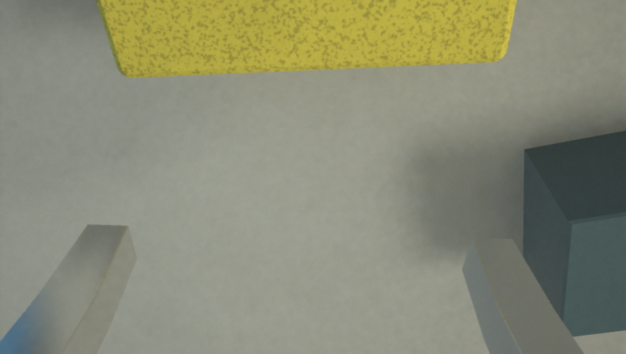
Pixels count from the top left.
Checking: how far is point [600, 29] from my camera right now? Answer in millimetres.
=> The distance from the camera to point [600, 29] comes out to 139 millimetres.
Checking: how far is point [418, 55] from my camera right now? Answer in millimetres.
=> The distance from the camera to point [418, 55] comes out to 107 millimetres.
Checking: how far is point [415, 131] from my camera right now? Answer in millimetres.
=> The distance from the camera to point [415, 131] comes out to 161 millimetres.
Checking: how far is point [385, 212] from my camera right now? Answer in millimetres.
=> The distance from the camera to point [385, 212] comes out to 183 millimetres.
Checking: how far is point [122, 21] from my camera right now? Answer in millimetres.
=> The distance from the camera to point [122, 21] comes out to 104 millimetres.
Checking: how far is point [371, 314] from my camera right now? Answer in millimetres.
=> The distance from the camera to point [371, 314] comes out to 219 millimetres.
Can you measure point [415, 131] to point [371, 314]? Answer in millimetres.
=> The segment joining point [415, 131] and point [371, 314] has a length of 98 millimetres.
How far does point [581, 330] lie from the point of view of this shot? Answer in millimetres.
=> Measured from the camera, point [581, 330] is 161 millimetres away.
